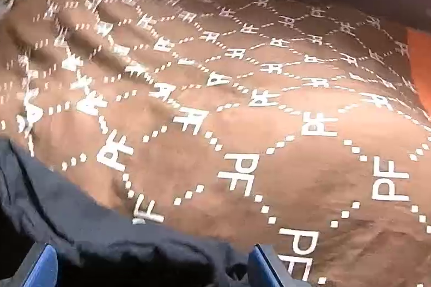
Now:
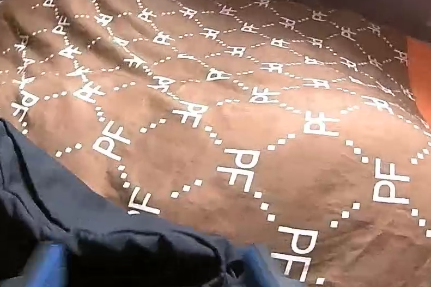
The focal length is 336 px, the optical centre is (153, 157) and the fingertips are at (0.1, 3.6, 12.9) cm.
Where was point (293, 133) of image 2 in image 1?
[292, 135]
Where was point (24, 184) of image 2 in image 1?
[30, 200]
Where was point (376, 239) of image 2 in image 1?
[376, 237]
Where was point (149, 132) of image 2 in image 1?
[151, 141]
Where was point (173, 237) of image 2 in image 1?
[167, 246]
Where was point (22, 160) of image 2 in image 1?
[26, 177]
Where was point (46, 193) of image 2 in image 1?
[51, 206]
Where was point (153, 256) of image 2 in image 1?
[149, 266]
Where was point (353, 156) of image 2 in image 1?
[352, 155]
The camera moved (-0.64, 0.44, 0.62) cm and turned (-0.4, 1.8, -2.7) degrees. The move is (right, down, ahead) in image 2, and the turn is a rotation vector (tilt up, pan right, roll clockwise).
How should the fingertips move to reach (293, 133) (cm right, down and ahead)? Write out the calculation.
In image 1: (292, 135)
Lens distortion: too large to triangulate
Depth ≈ 22.4 cm
Right of the camera ≈ 10.1 cm
Down from the camera ≈ -1.7 cm
From the fingertips = (right, down, depth) - fingertips = (10.1, -1.7, 22.4) - (0.1, 3.6, 12.9) = (10.0, -5.3, 9.5) cm
If I closed now, would that point be between the fingertips? no
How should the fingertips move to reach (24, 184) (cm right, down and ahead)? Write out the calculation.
In image 1: (30, 200)
Lens distortion: small
With the camera's turn undone = (30, 200) rotated by (0.4, -1.8, 2.7) degrees = (16, 192)
Disparity in x = 16 - 24 = -8 px, too small to triangulate
Depth ≈ 14.3 cm
Right of the camera ≈ -5.8 cm
Down from the camera ≈ 1.2 cm
From the fingertips = (right, down, depth) - fingertips = (-5.8, 1.2, 14.3) - (0.1, 3.6, 12.9) = (-5.9, -2.4, 1.4) cm
If I closed now, would that point be between the fingertips? no
